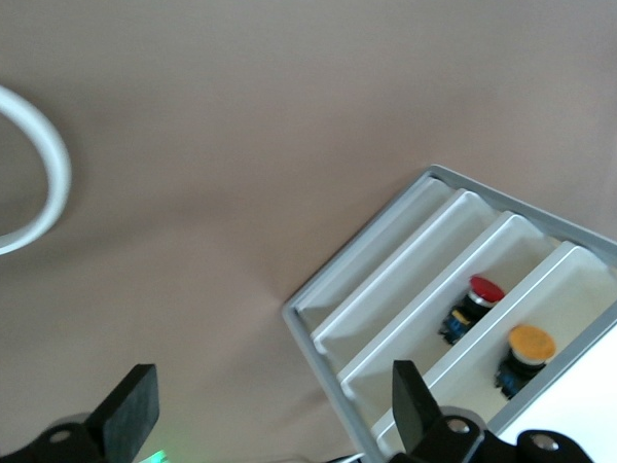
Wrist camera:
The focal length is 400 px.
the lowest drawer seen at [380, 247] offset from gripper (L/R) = Right: 11 cm.
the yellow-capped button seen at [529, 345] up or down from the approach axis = Down.
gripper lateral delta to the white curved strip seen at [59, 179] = Left: 21 cm.
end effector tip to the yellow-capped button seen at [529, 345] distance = 29 cm.
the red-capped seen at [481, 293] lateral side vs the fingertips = Right.
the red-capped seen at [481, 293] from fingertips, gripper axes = Right: 19 cm, down: 3 cm, forward: 24 cm.
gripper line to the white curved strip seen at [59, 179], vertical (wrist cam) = Up: 8 cm.
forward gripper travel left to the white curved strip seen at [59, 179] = 20 cm.
